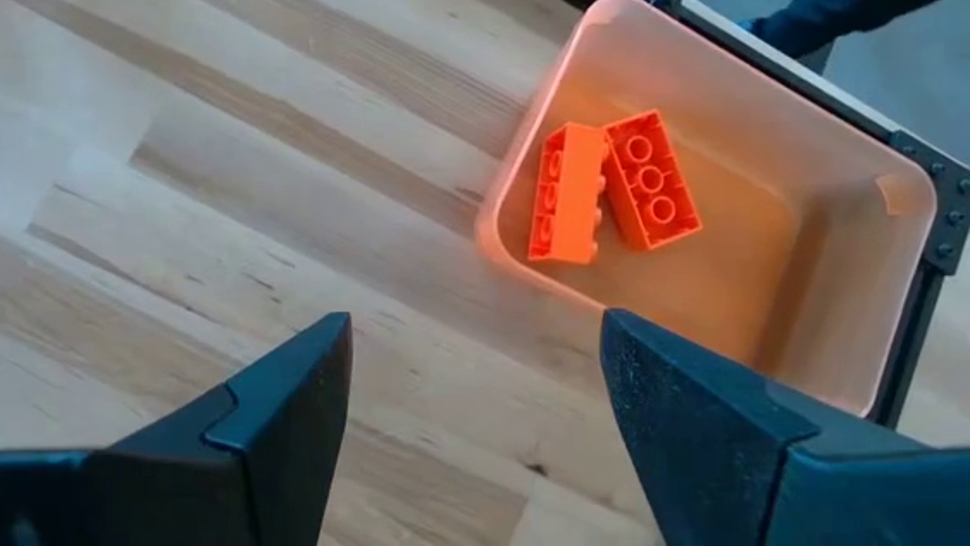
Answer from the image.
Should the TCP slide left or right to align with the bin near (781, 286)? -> right
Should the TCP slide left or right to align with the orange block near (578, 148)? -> right
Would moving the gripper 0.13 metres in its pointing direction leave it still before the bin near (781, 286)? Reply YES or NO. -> YES.
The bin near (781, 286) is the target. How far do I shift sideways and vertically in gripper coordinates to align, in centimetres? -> right 18.6 / down 8.0
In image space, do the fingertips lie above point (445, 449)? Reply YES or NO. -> YES.
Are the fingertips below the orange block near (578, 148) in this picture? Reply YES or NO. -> YES.
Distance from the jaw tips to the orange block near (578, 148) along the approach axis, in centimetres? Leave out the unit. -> 16.4
